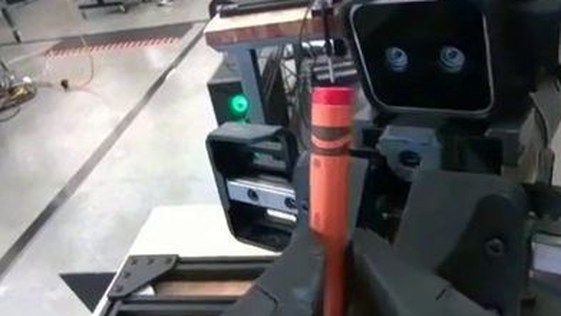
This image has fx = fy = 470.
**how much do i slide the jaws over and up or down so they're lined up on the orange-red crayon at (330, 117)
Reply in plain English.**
4 mm left and 33 mm up, roughly.

